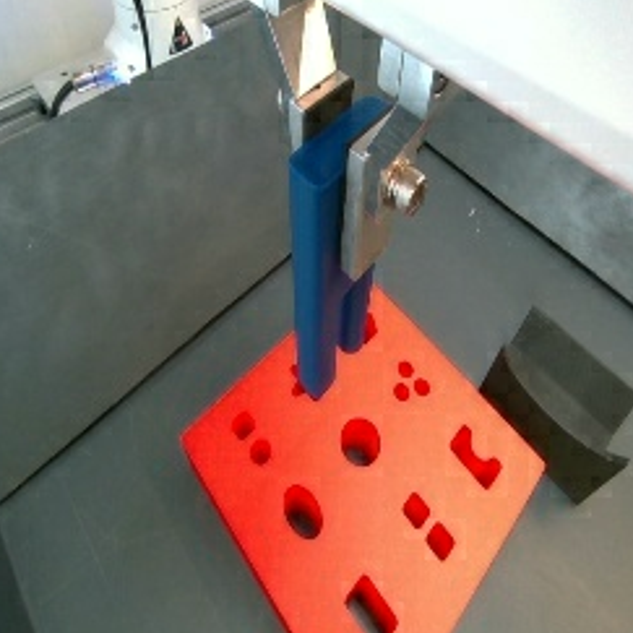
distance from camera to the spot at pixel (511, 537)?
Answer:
around 14.9 in
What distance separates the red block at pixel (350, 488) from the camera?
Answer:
around 13.5 in
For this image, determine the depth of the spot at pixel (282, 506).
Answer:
around 13.1 in
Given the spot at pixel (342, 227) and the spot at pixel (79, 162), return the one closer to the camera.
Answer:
the spot at pixel (342, 227)
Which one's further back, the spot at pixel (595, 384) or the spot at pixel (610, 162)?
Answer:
the spot at pixel (595, 384)
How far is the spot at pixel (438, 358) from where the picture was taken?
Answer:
around 16.0 in
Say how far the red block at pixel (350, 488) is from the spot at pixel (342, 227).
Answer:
around 9.8 in
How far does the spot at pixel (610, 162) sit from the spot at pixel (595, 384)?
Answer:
around 17.7 in
